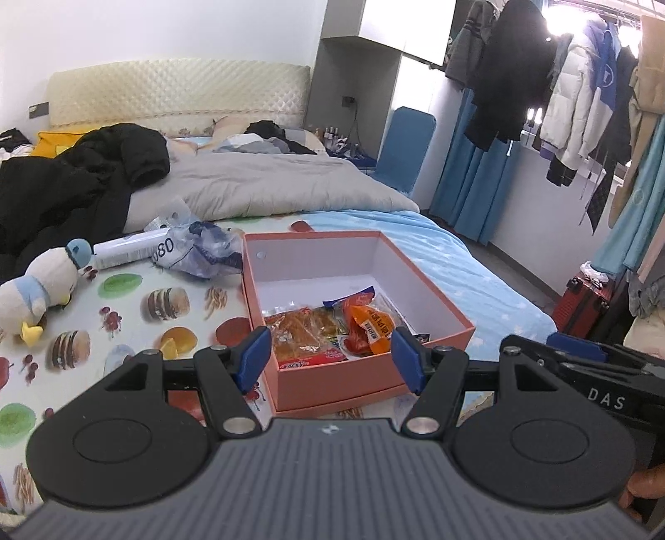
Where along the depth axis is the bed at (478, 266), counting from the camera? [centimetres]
90
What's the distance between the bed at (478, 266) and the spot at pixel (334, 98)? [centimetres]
176
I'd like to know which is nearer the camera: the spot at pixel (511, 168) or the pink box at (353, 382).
pink box at (353, 382)
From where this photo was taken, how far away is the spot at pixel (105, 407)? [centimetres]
5
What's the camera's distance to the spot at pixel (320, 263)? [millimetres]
674
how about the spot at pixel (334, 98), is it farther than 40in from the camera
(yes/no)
Yes.
